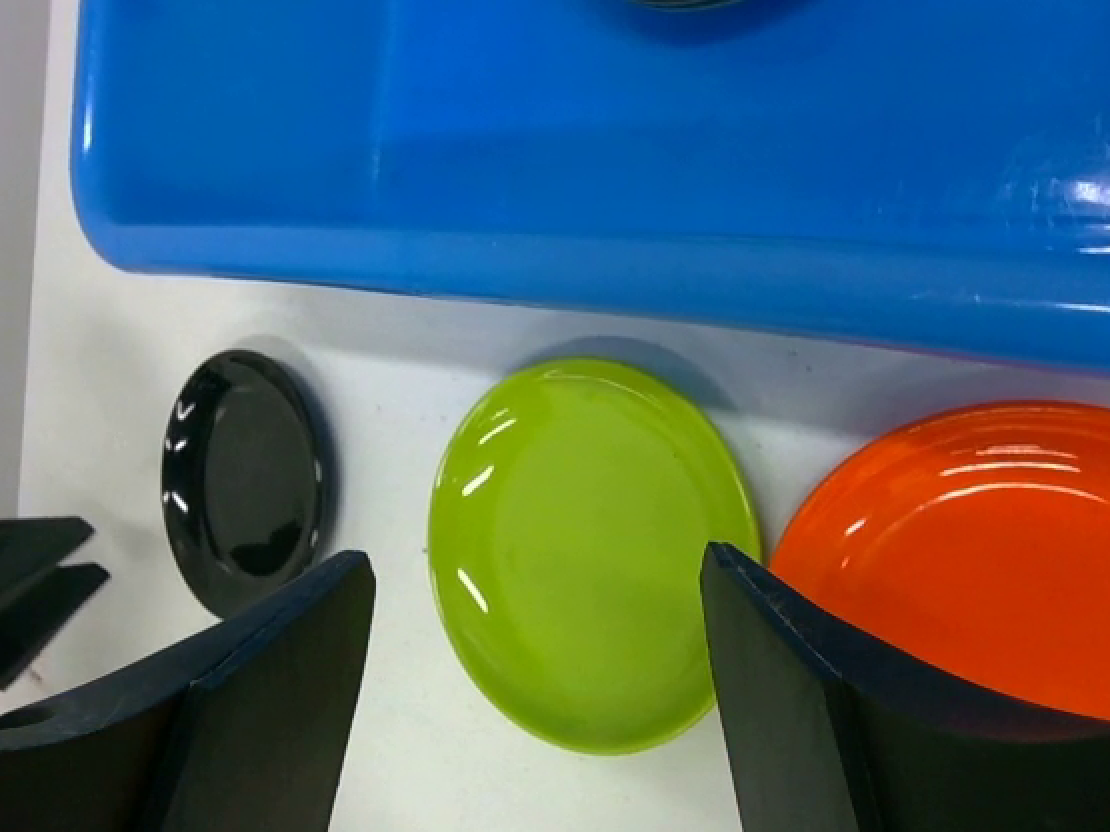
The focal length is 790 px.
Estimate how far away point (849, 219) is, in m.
0.253
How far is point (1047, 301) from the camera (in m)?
0.120
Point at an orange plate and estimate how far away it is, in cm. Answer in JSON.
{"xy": [1011, 557], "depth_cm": 22.5}
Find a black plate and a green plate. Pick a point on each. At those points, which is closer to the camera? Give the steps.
Black plate: at (245, 477), depth ≈ 43.8 cm
Green plate: at (591, 547), depth ≈ 31.1 cm
Comparison: 31.1 < 43.8
Closer: green plate
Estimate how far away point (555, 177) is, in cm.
31.8
